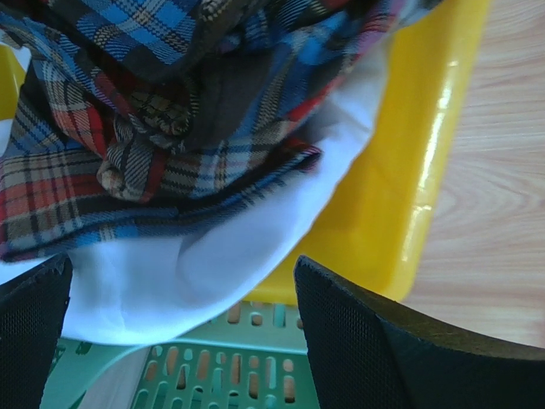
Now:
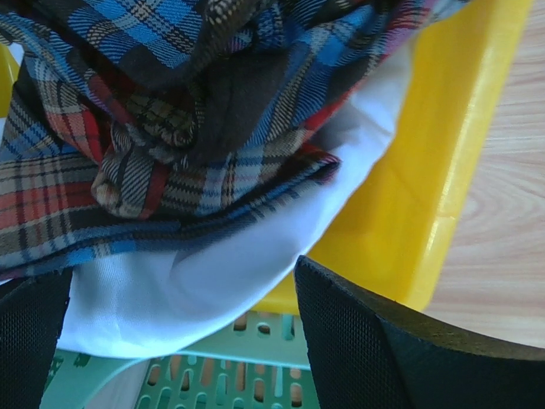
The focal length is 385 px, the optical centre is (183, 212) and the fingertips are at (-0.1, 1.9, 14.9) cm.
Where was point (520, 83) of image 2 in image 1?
[488, 86]
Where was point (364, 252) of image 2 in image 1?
[351, 246]
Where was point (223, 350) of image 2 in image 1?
[218, 338]
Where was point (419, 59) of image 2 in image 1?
[393, 62]
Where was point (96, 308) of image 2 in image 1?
[98, 296]
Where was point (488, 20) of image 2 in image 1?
[451, 27]
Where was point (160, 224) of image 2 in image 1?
[159, 210]
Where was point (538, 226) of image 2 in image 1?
[511, 220]
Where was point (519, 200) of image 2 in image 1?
[493, 195]
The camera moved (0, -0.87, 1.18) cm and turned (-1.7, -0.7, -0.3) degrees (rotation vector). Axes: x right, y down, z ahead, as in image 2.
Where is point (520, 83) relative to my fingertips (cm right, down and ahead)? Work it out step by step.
In image 1: (488, 86)
Lens distortion: small
Corrected for the turn = (488, 86) rotated by (1.7, 0.7, 0.3) degrees = (500, 74)
Disparity in x = 500 - 520 = -20 px
Pixels from centre = 500 - 183 = 317 px
Depth = (focal length × move right - pixels from centre × move ahead) / disparity = (385 × 0 - 317 × 1.18) / (-20) = (0 - 374.06) / (-20) = -374.06 / (-20) = 18.7 cm
Right of the camera ≈ 16.6 cm
Down from the camera ≈ -6.3 cm
From the fingertips = (right, down, depth) - fingertips = (16.6, -6.3, 18.7) - (-0.1, 1.9, 14.9) = (16.7, -8.2, 3.8) cm
Is that point where the fingertips would close? no
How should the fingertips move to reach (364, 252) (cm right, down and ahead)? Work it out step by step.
In image 1: (351, 246)
Lens distortion: small
Corrected for the turn = (351, 246) rotated by (1.7, 0.7, 0.3) degrees = (356, 236)
Disparity in y = 236 - 252 = -16 px
Pixels from centre = 236 - 212 = 24 px
Depth = (focal length × move down - pixels from centre × move ahead) / disparity = (385 × (-0.87) - 24 × 1.18) / (-16) = (-334.95 - 28.32) / (-16) = -363.27 / (-16) = 22.7 cm
Right of the camera = (x - centre x) × depth / focal length = (364 - 183) × 22.7 / 385 = 10.7 cm
Down from the camera = (y - centre y) × depth / focal length = (252 - 212) × 22.7 / 385 = 2.4 cm
From the fingertips = (right, down, depth) - fingertips = (10.7, 2.4, 22.7) - (-0.1, 1.9, 14.9) = (10.8, 0.5, 7.8) cm
Is that point where the fingertips would close? no
